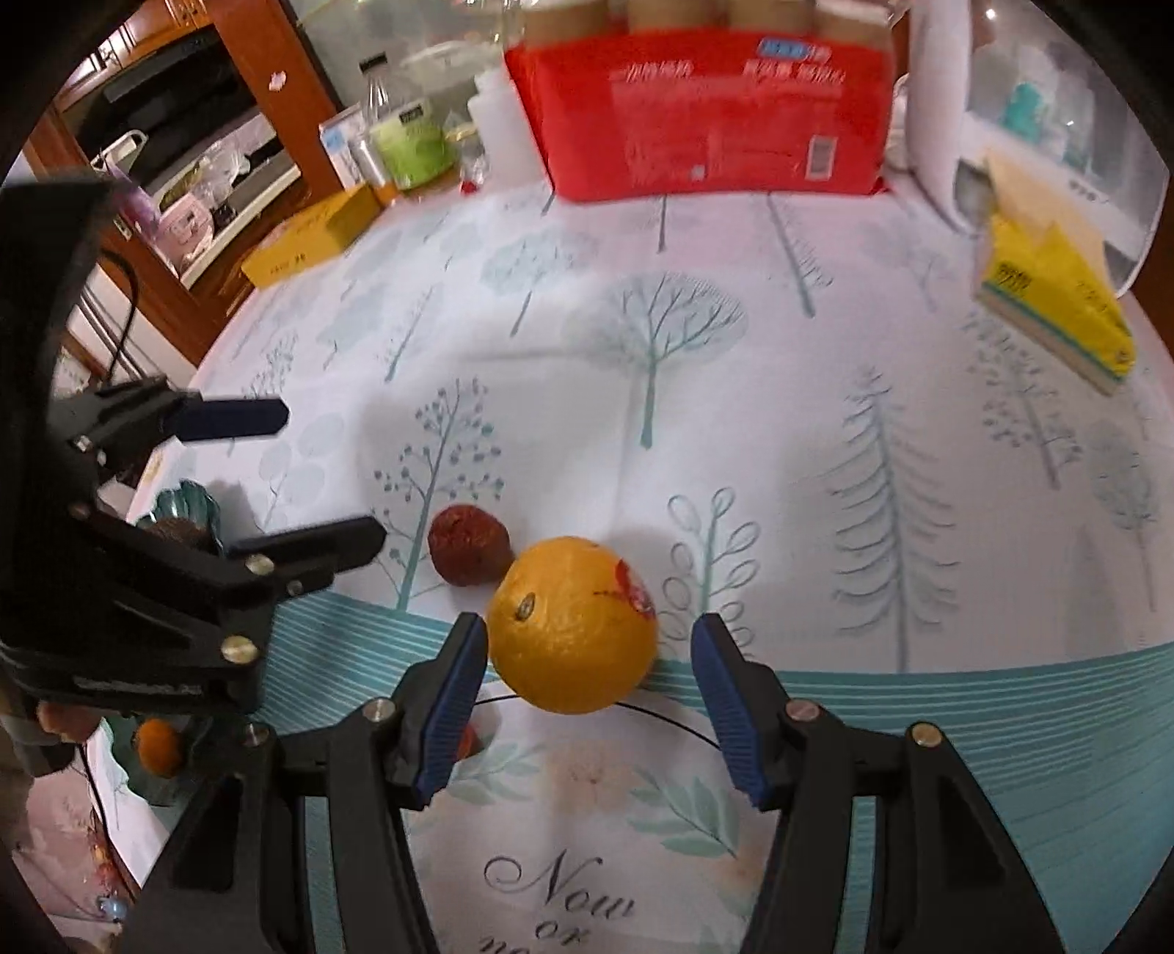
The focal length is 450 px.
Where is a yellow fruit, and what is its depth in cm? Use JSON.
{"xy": [572, 617], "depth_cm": 11.6}
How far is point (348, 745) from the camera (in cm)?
6.4
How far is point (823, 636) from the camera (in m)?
0.143
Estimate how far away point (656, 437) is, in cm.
19.3
